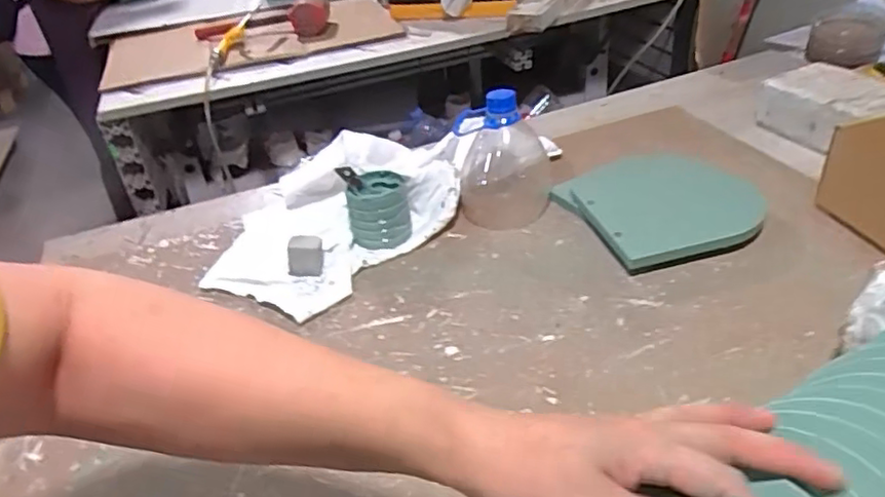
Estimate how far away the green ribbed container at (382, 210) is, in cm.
69.7
